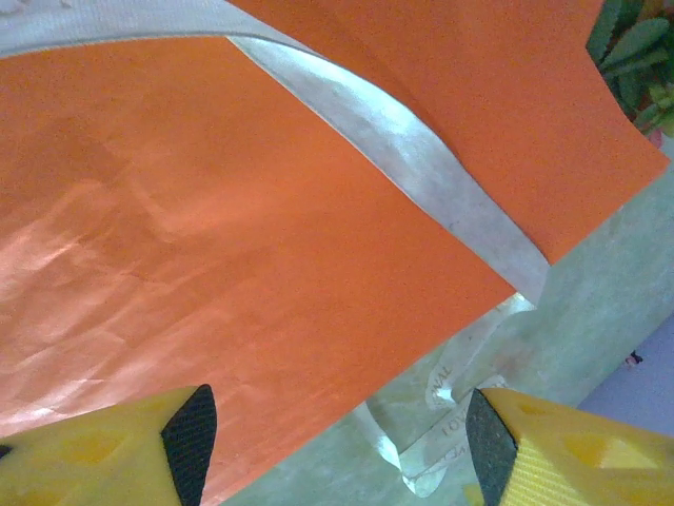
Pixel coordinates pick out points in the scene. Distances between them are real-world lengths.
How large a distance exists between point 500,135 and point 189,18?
13.0 centimetres

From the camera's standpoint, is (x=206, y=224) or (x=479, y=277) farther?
(x=479, y=277)

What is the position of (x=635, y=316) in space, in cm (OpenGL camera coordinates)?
(36.4, -7.8, -50.0)

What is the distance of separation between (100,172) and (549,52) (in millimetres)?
166

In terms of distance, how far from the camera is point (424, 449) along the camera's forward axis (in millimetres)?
401

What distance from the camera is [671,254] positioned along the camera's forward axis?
17.57 inches

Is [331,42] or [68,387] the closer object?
[331,42]

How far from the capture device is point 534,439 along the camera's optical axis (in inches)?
2.65

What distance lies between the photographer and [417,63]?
0.14 meters

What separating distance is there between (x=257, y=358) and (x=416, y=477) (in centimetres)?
32.1

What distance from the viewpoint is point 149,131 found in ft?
0.40

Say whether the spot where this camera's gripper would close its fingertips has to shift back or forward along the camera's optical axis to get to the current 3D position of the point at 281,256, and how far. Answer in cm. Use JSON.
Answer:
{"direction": "forward", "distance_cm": 7.3}

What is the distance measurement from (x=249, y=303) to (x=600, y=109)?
0.18 m

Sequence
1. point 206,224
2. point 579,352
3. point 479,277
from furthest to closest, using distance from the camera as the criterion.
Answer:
point 579,352 > point 479,277 > point 206,224

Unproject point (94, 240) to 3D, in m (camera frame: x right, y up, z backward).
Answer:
(-0.078, 0.004, -0.131)

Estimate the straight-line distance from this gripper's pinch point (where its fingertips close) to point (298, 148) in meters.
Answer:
0.08

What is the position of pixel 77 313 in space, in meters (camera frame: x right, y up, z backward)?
(-0.090, -0.021, -0.142)

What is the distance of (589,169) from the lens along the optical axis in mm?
212

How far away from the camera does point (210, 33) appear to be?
109 millimetres

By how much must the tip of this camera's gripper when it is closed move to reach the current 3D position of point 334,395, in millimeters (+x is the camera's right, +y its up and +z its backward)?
(-3, -51, -138)

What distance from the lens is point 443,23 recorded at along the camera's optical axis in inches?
5.32

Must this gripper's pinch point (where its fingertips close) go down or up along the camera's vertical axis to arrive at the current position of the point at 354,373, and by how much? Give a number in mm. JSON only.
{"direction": "down", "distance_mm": 38}

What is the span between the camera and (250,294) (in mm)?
172

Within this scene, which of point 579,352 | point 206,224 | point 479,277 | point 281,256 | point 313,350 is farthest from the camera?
point 579,352

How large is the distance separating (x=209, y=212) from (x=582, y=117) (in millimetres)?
172

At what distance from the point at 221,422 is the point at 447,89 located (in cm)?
18.5

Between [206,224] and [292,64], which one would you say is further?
[206,224]
